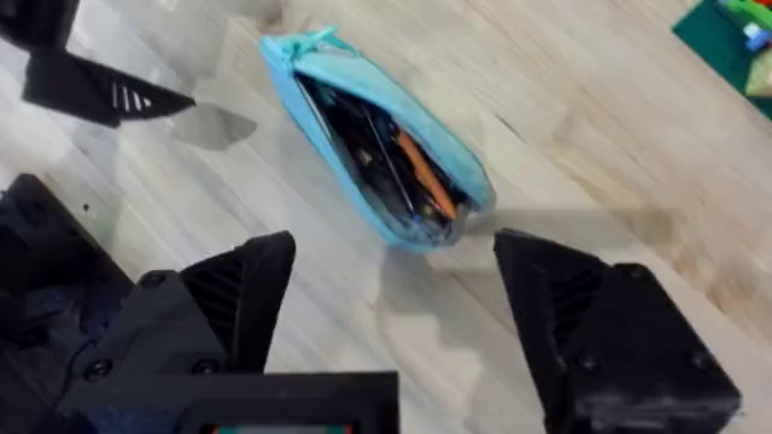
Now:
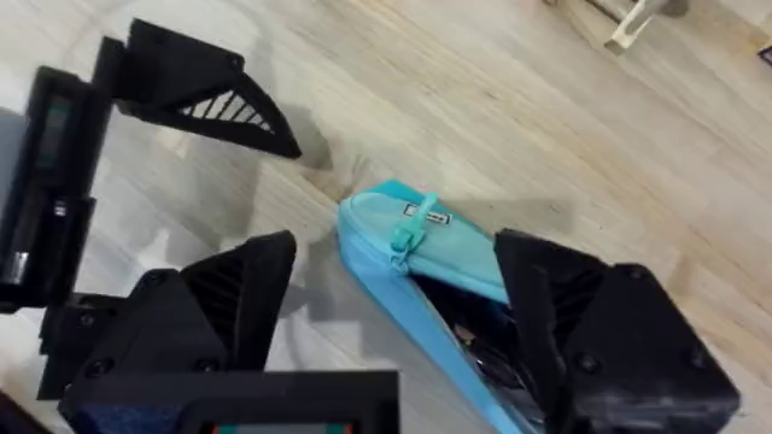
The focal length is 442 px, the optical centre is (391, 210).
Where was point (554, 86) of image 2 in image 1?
out of view
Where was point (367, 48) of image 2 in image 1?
out of view
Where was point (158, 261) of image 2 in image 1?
hidden
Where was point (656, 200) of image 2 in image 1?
[552, 62]
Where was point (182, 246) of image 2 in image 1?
[168, 84]
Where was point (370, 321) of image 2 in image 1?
[300, 151]
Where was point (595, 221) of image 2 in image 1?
[494, 78]
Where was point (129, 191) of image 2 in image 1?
[135, 39]
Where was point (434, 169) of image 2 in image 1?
[363, 28]
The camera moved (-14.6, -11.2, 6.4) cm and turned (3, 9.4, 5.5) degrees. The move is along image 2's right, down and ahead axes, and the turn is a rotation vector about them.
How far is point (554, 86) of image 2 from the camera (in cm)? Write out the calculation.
In image 1: out of view, so can't triangulate
Estimated depth ≈ 35.6 cm
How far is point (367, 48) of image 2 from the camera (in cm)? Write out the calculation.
In image 1: out of view, so can't triangulate
Estimated depth ≈ 36.2 cm
